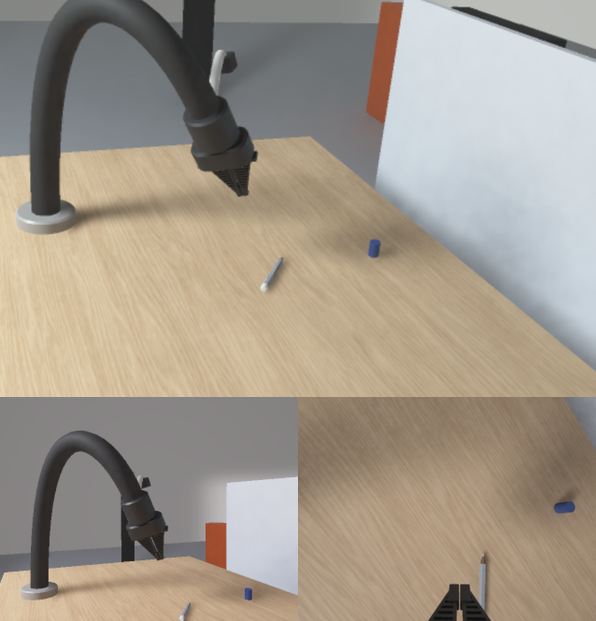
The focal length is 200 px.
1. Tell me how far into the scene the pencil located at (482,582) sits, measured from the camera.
269 mm
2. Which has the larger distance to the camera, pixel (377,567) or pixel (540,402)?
pixel (540,402)
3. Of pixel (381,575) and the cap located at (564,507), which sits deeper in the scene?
the cap located at (564,507)
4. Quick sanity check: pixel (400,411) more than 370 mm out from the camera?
no
